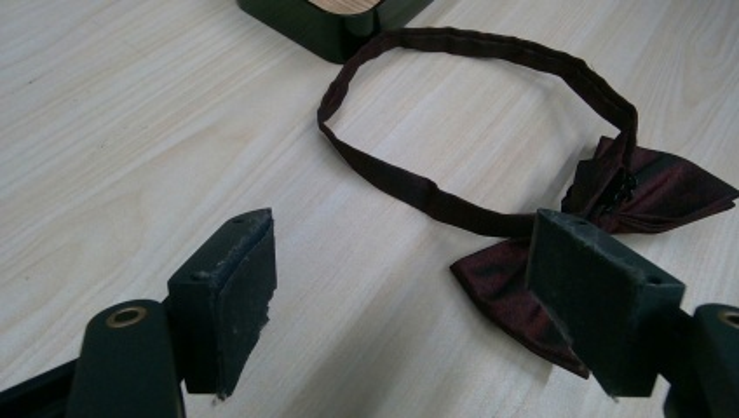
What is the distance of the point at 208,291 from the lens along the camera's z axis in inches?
2.62

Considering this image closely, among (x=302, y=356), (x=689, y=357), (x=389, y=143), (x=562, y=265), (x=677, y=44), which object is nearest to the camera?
(x=689, y=357)

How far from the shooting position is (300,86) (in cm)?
20.0

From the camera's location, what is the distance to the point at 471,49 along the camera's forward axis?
0.22m

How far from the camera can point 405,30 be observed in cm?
21.1

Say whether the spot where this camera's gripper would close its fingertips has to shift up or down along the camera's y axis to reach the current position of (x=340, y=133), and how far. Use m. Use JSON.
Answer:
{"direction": "up", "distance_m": 0.045}

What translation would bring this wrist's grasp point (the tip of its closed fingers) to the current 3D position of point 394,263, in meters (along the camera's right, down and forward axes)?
(0.001, 0.015, 0.045)

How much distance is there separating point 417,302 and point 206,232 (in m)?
0.09

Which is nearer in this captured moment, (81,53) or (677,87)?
(81,53)

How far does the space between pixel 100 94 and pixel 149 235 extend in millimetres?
87

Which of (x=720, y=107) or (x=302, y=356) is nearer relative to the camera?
(x=302, y=356)

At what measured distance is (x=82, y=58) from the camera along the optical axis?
0.20 meters

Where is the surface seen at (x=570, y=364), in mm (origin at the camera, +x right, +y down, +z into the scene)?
(70, 54, 131)

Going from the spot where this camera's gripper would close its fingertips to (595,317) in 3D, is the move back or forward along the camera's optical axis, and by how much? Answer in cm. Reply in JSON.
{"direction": "back", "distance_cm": 3.8}

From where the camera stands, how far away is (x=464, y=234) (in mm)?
167

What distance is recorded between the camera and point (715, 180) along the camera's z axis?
0.522 feet

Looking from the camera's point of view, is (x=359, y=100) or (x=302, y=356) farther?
(x=359, y=100)

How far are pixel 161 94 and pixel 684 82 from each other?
295 mm

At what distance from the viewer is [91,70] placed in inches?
7.64

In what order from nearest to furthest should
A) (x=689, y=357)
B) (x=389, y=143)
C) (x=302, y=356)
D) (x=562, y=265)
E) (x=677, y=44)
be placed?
(x=689, y=357) → (x=562, y=265) → (x=302, y=356) → (x=389, y=143) → (x=677, y=44)

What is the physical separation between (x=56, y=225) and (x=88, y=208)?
1.3 cm

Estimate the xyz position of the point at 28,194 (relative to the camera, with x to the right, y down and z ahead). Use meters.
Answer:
(-0.146, -0.007, 0.160)

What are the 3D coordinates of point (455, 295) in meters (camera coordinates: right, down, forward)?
(0.035, 0.035, 0.154)

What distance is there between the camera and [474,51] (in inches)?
8.53

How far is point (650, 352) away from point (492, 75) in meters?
0.18

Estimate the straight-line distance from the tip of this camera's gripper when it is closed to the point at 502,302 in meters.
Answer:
0.06

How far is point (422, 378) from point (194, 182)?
4.99 inches
